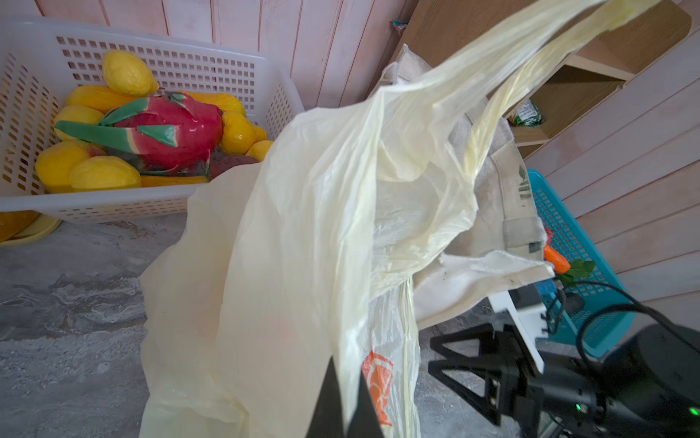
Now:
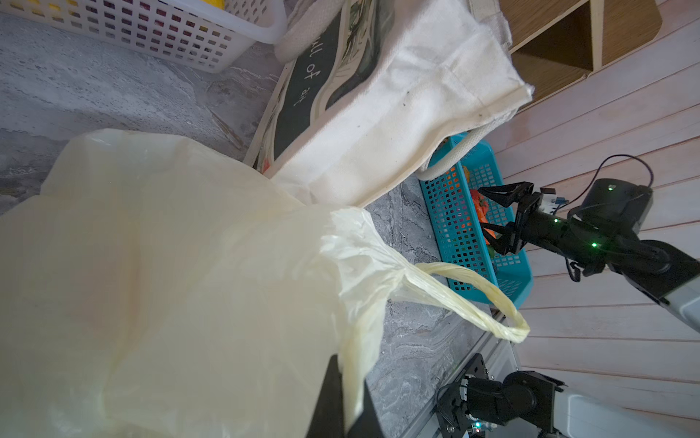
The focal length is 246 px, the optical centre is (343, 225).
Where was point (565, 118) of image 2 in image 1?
[618, 126]
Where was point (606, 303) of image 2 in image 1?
out of view
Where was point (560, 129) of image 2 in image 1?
[616, 137]
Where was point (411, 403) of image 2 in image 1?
out of view
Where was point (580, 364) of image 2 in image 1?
out of view
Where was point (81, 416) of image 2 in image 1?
out of view
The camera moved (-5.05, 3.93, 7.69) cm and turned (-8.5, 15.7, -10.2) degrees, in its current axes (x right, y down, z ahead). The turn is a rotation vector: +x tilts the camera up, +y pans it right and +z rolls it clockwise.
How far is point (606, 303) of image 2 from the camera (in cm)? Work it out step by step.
In image 1: out of view, so can't triangulate
Depth: about 55.1 cm
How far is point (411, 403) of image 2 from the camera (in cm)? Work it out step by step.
In image 1: out of view, so can't triangulate
Depth: about 38.1 cm
